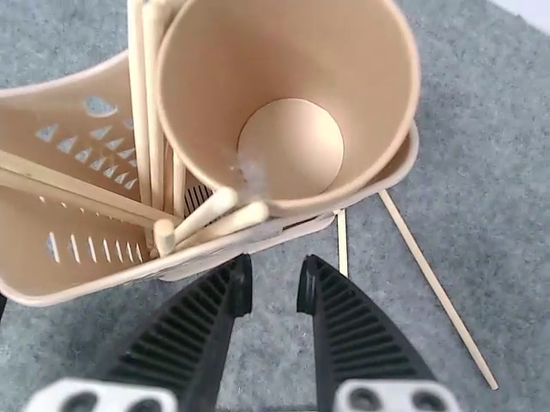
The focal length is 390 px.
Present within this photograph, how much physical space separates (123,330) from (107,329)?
0.011 m

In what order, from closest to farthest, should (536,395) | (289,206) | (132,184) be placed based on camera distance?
(289,206), (132,184), (536,395)

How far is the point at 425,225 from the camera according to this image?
11.48 inches

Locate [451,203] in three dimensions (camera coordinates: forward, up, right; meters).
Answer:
(0.294, -0.001, 0.135)

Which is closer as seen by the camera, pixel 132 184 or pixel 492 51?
pixel 132 184

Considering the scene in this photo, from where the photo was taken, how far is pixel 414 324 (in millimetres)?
280

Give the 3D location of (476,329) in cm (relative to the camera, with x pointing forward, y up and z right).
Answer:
(27.9, -9.1, 14.6)

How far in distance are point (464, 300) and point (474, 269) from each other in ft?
0.080

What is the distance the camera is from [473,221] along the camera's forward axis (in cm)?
29.1

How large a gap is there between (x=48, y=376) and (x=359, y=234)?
24.7cm

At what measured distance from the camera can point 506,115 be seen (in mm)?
304

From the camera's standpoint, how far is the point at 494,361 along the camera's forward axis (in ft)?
0.904

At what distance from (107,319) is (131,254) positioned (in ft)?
0.302

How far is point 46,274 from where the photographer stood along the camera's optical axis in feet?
0.482

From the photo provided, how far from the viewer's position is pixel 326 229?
0.946 ft

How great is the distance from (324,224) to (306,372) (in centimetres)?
10.6

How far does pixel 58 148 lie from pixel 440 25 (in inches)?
11.71

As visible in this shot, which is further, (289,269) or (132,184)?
(289,269)

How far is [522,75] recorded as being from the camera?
1.015ft

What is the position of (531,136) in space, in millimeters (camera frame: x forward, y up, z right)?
(302, 51, 201)

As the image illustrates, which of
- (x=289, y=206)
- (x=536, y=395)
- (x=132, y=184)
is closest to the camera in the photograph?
(x=289, y=206)

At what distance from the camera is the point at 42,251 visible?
0.151 meters

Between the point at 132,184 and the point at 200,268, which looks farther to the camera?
the point at 200,268
